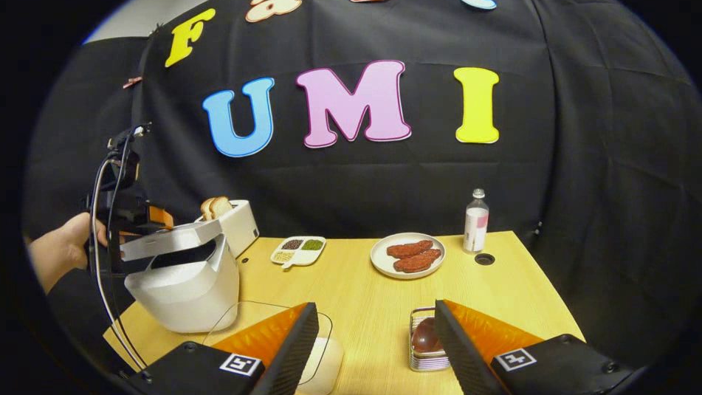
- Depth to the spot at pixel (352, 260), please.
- 0.642 m
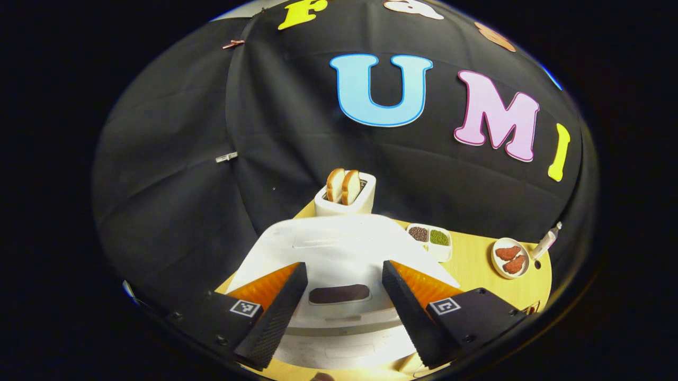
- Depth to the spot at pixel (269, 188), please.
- 0.747 m
